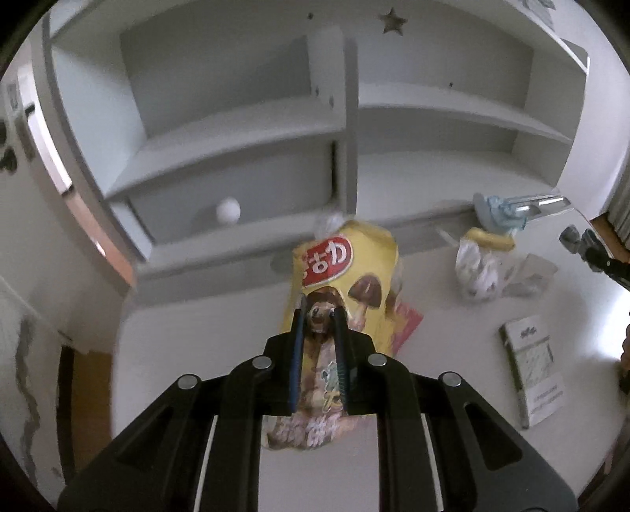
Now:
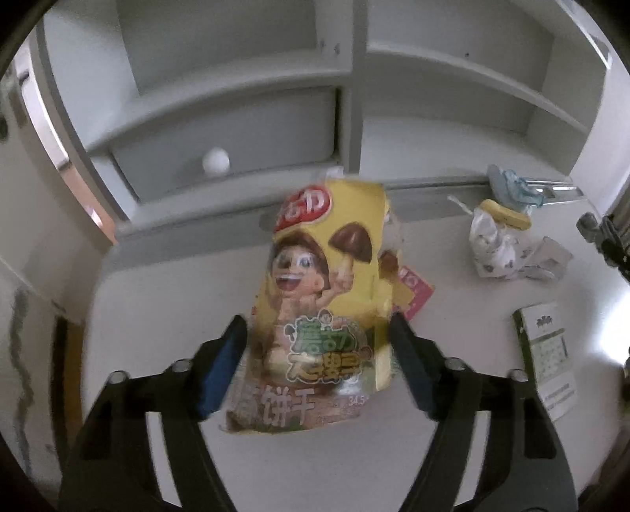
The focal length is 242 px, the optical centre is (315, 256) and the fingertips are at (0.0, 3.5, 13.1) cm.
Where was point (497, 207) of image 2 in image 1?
[481, 235]
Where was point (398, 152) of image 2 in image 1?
[390, 190]
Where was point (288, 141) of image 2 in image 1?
[292, 190]
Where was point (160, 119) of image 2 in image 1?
[175, 172]
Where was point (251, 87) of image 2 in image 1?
[257, 146]
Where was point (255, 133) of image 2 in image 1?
[263, 184]
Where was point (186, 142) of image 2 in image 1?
[200, 193]
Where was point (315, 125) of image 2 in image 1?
[315, 174]
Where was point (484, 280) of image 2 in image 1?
[469, 302]
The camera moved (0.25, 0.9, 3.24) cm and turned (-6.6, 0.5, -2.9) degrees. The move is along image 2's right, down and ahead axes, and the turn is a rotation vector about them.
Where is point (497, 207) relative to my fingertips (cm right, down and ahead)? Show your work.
In image 1: (481, 235)
Lens distortion: too large to triangulate
Estimated depth ≈ 17.4 cm
Right of the camera ≈ 16.9 cm
Down from the camera ≈ -4.5 cm
From the fingertips = (right, down, depth) - fingertips = (16.9, -4.5, 17.4) - (0.0, 3.5, 13.1) = (16.9, -8.0, 4.3) cm
Would closing now pinch that exact spot? no
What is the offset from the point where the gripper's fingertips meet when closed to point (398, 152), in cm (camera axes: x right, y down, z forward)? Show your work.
In image 1: (390, 190)
Lens distortion: too large to triangulate
Estimated depth ≈ 25.9 cm
Right of the camera ≈ 10.0 cm
Down from the camera ≈ -12.4 cm
From the fingertips = (right, down, depth) - fingertips = (10.0, -12.4, 25.9) - (0.0, 3.5, 13.1) = (10.0, -15.9, 12.8) cm
Would closing now pinch that exact spot? no
